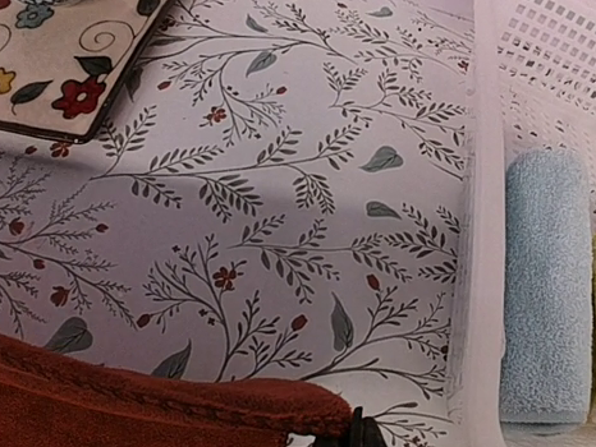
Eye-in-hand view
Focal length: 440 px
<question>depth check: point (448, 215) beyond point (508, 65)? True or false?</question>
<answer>false</answer>
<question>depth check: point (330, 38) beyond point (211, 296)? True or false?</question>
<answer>true</answer>
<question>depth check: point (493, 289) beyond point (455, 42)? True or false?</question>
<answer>false</answer>
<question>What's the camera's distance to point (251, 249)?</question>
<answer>0.248 meters</answer>
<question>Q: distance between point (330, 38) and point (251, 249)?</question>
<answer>0.193 meters</answer>
